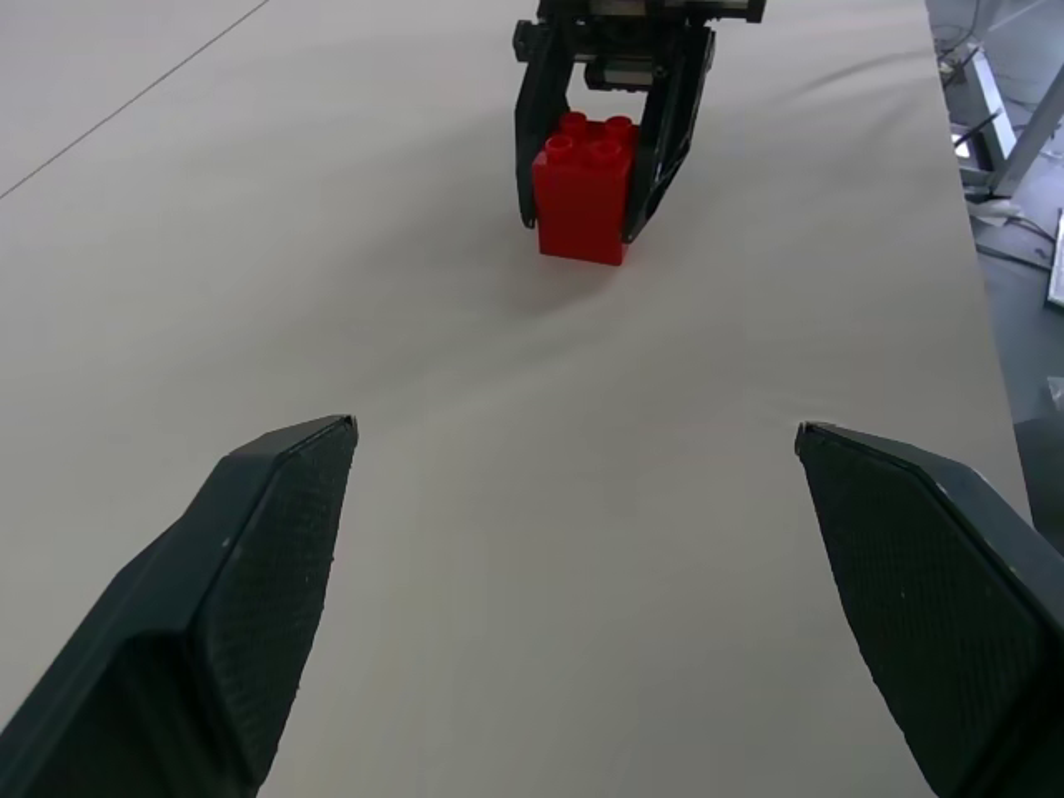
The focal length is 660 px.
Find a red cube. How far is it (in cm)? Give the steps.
Position in the image: (586, 185)
Opposite edges: (572, 259), (588, 120)
Apparent span = sqrt((588 - 572)**2 + (259 - 120)**2) = 140 px
Real span ~ 4.9 cm
Depth = focal length * real span / apparent span = 660 * 4.9 / 140 = 23.1 cm
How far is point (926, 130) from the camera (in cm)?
29.5
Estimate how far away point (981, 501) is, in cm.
7.0
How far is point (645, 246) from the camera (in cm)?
24.5
